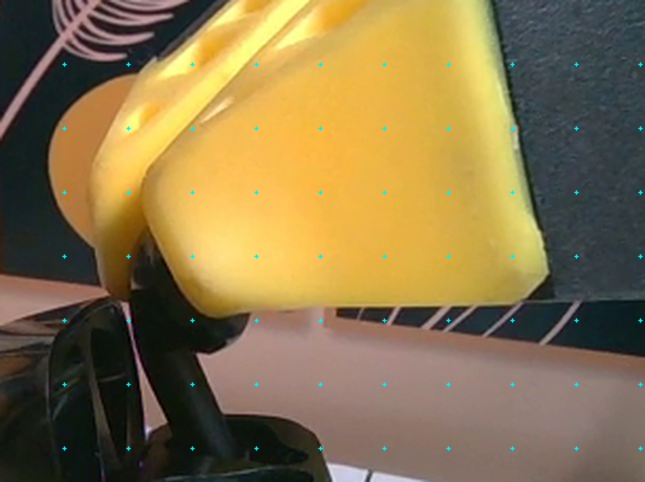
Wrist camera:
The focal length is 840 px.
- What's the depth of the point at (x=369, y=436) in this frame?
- approx. 77.4 cm
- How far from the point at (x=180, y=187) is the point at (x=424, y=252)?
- approx. 2.5 cm
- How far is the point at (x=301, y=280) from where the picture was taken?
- approx. 8.3 cm
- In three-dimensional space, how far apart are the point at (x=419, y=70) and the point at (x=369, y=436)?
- approx. 72.1 cm
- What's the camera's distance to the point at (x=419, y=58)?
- approx. 8.1 cm
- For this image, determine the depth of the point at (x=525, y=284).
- approx. 8.7 cm
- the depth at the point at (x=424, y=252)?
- approx. 8.4 cm
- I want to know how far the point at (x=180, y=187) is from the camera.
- approx. 8.0 cm
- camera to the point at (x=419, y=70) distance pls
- approx. 8.1 cm
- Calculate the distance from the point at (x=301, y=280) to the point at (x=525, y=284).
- approx. 2.2 cm
